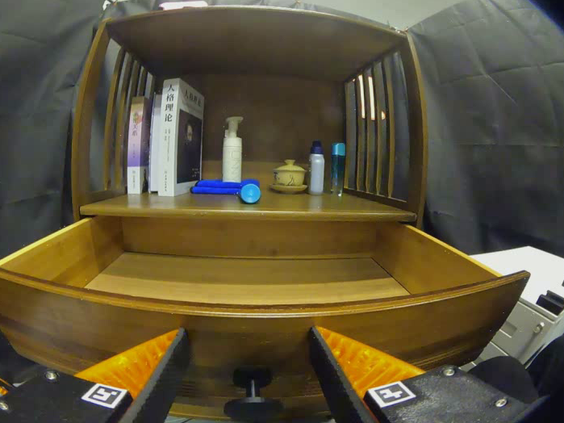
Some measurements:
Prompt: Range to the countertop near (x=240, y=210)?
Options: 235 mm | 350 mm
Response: 350 mm

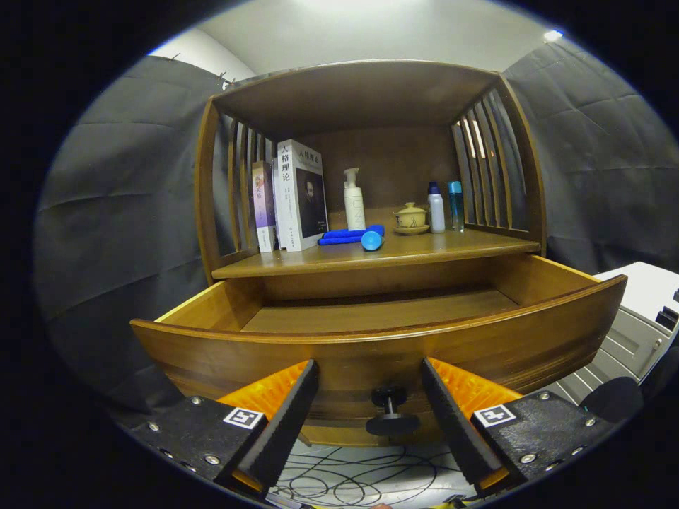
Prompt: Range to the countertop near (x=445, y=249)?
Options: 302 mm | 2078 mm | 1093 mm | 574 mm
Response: 302 mm

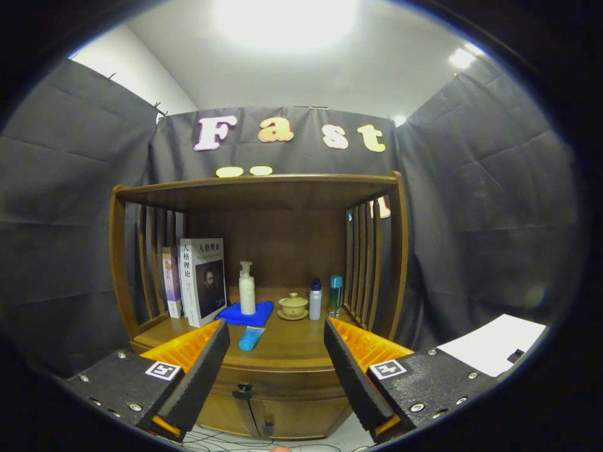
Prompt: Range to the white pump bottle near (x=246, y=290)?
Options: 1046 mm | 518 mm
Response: 518 mm

